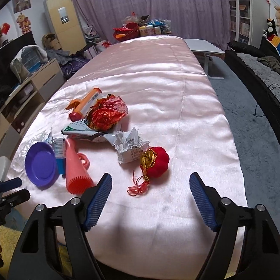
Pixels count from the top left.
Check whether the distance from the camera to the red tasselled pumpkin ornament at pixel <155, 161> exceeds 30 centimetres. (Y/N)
N.
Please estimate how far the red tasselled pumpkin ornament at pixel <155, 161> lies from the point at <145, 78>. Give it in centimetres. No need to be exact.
25 centimetres.
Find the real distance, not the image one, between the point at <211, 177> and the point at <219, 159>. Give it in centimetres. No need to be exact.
3 centimetres.
